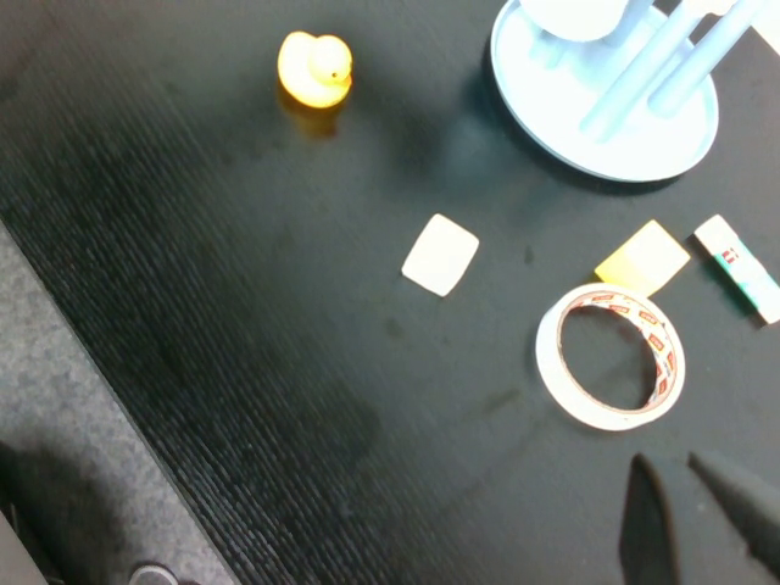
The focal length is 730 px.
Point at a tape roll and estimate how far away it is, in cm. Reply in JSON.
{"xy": [609, 354], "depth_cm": 48.6}
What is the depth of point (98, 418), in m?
1.00
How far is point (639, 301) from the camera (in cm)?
48.7
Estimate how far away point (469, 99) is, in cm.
54.4
